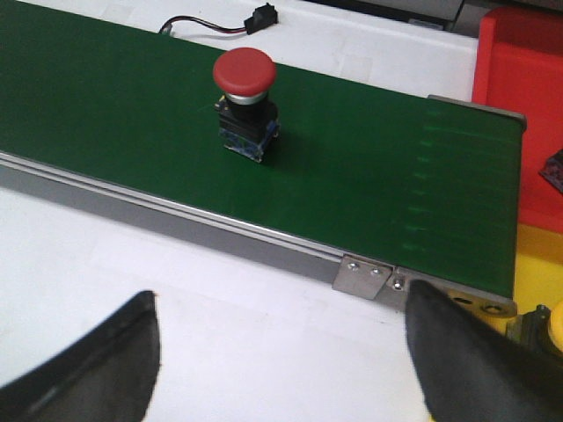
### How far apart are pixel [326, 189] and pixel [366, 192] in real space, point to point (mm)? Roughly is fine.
28 millimetres

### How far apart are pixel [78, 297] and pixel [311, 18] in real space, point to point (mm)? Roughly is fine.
378 millimetres

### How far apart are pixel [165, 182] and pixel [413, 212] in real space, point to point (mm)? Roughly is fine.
177 millimetres

